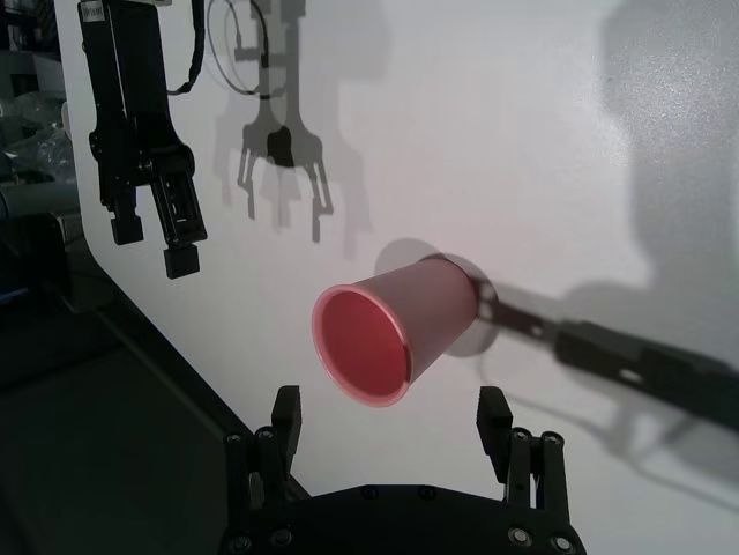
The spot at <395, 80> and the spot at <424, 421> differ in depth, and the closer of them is the spot at <395, 80>.
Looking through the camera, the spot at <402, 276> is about 24.6 cm away.
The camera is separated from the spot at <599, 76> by 20.1 cm.
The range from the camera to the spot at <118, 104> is 24.4 cm.
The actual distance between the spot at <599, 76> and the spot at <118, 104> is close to 24.3 cm.
